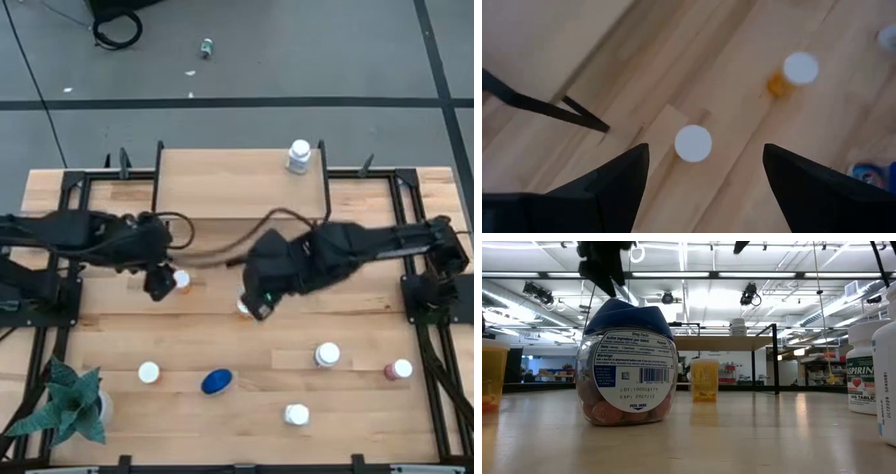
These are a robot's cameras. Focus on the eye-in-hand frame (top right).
Q1. Figure out whether the surface at (668, 161) or the cap at (694, 142) is nearer the camera.
A1. The cap at (694, 142) is in front.

Q2. Let me check the distance from the surface at (668, 161) to the cap at (694, 142). Round it.
A2. They're about 8 centimeters apart.

Q3. Which is the far one, the surface at (646, 157) or the surface at (686, 69)?
A3. The surface at (686, 69), it's more distant.

